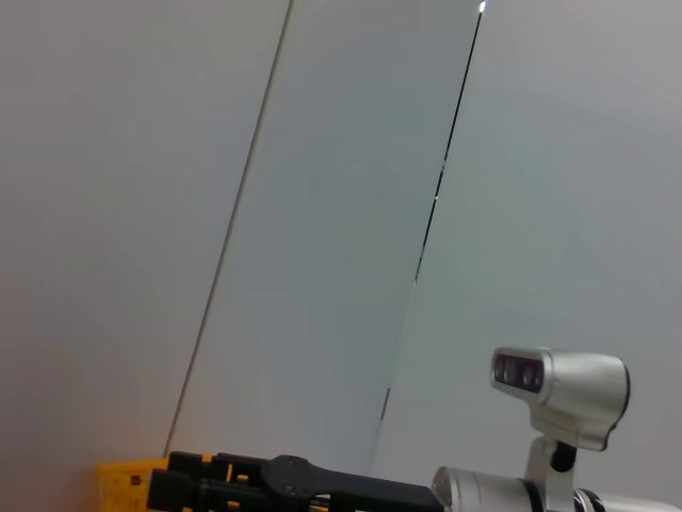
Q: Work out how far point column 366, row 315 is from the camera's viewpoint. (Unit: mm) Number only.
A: 806
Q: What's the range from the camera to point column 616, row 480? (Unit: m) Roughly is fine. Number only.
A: 0.77
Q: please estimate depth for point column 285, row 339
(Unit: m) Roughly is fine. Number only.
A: 0.67
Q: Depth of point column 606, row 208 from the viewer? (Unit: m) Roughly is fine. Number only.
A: 0.83
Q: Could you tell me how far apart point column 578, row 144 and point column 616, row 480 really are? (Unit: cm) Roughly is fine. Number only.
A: 42
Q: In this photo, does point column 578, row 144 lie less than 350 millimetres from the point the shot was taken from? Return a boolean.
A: False
